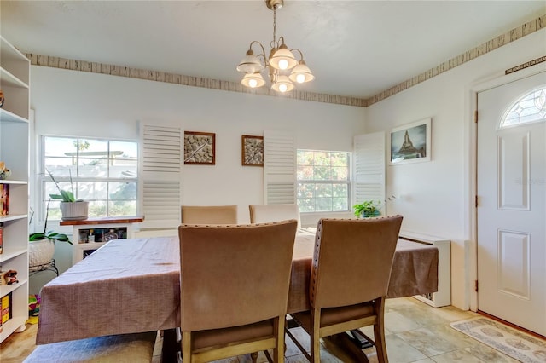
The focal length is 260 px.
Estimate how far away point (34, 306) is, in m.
2.408
